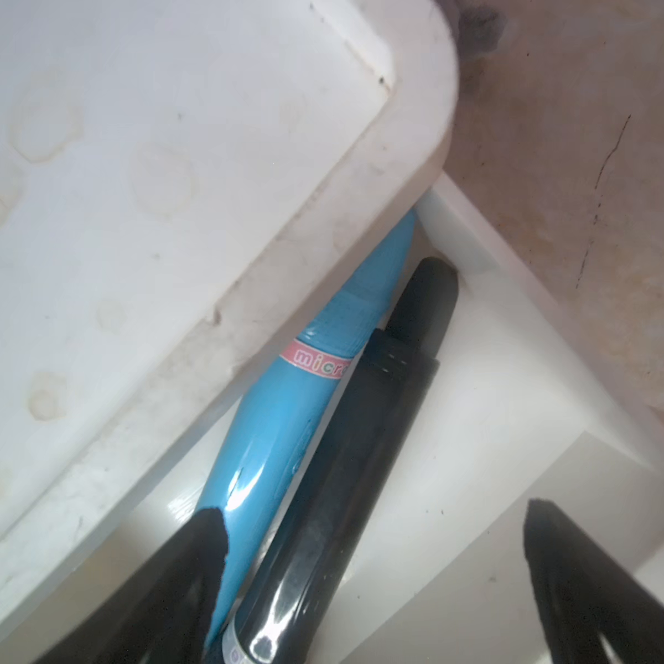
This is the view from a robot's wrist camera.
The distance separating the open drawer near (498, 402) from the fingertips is 9.8 cm.
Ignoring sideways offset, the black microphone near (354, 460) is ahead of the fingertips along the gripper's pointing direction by 5.0 cm.
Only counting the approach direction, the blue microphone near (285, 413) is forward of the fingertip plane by 5.2 cm.
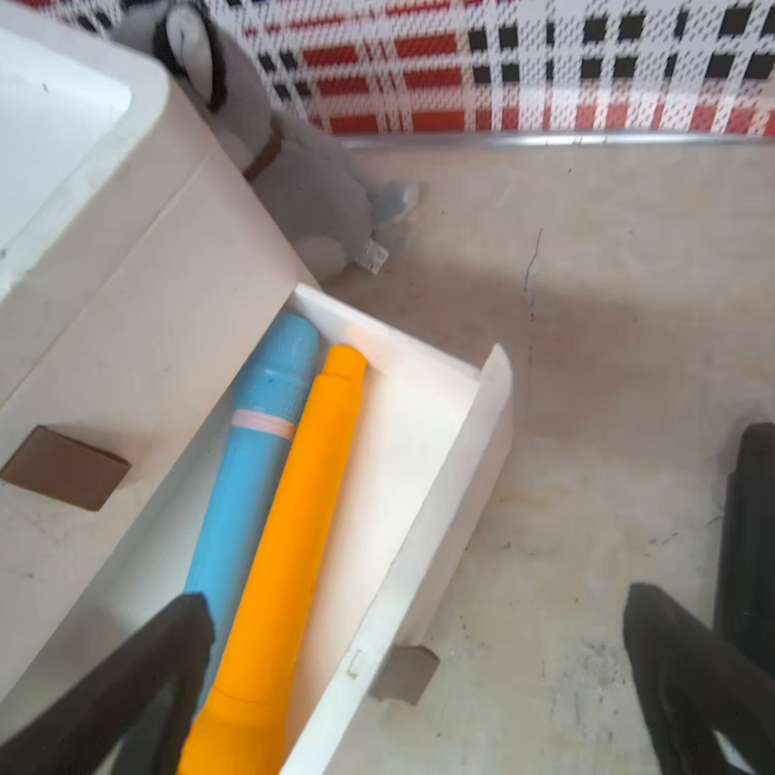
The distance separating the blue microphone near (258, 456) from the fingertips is 17.5 cm.
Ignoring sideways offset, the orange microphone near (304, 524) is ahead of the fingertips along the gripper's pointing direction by 11.0 cm.
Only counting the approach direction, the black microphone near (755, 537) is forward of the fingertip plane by 12.5 cm.
